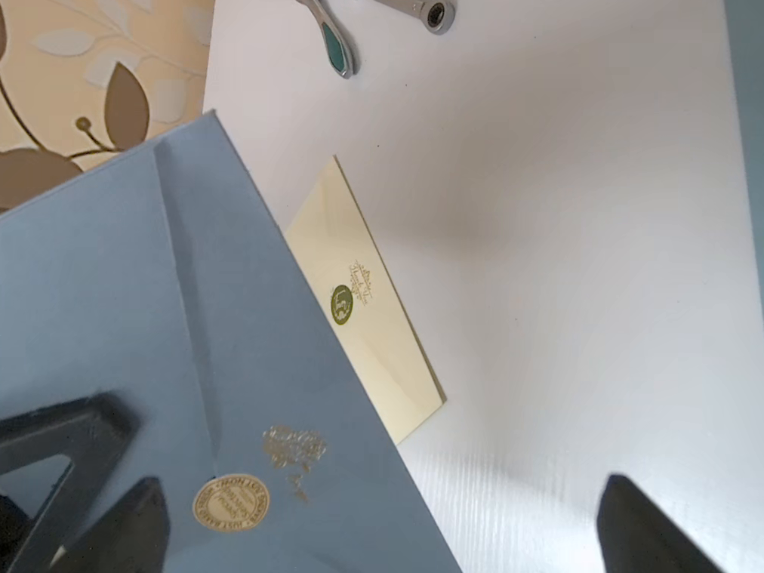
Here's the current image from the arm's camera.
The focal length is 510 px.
First claim: the round gold seal is not nearer the camera than the envelope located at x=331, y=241. Second claim: the envelope is not nearer the camera than the round gold seal. Which is mistaken, the first claim or the second claim? The first claim
If an ultrasonic sensor beside the lens pinged both, which echo would return first: the round gold seal or the envelope? The round gold seal
In OpenGL-style texture coordinates with v = 0 at the bottom of the image, which has the smaller v, the round gold seal or the envelope? The round gold seal
Sorting detections by x ascending, would the round gold seal come before or after an object sitting exactly at the image centre? Before
